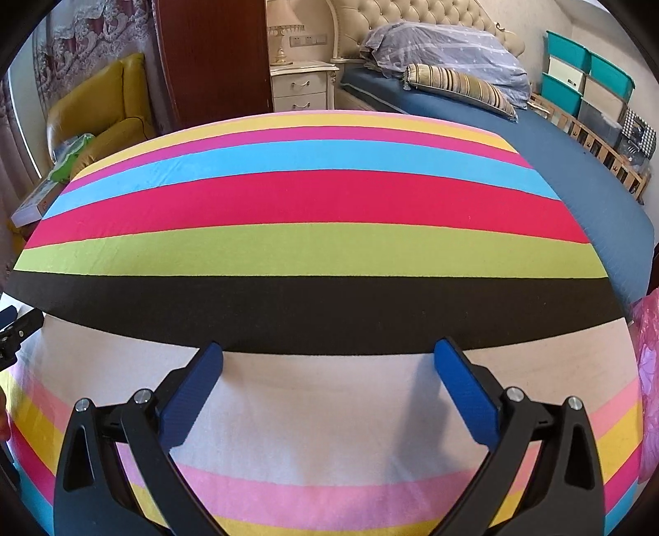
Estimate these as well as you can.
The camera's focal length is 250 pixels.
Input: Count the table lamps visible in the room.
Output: one lamp
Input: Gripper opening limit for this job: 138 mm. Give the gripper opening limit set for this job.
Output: 138 mm
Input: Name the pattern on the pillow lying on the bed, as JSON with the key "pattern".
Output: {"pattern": "stripes"}
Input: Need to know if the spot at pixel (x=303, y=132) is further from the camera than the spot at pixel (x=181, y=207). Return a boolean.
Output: true
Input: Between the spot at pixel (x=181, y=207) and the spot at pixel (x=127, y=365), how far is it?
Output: roughly 5.1 inches
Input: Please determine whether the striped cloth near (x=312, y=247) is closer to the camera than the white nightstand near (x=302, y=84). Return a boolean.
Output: true
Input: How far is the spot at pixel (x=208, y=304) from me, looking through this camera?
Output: roughly 4.9 inches
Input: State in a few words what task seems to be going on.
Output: spreading or folding a large cloth
